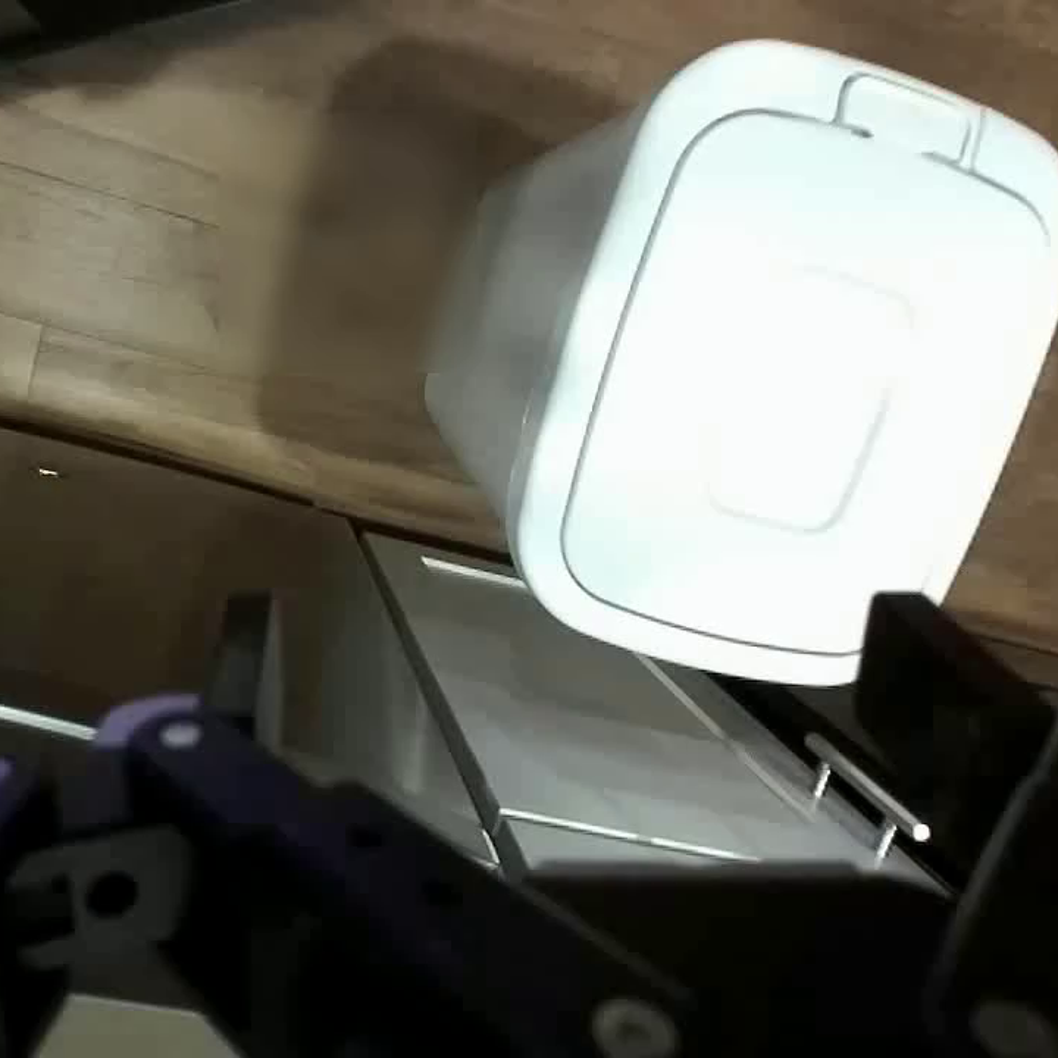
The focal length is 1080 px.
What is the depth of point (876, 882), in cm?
9.6
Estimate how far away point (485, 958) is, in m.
0.076
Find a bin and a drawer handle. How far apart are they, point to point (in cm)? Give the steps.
Bin: at (795, 384), depth ≈ 67.2 cm
Drawer handle: at (869, 789), depth ≈ 74.8 cm
Offset across the image ≈ 28.3 cm
Depth offset = 74.8 - 67.2 = 7.6 cm
Total distance = √(offset across the image² + depth offset²) = √(28.3² + 7.6²) = 29.3 cm
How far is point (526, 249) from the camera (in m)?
0.855
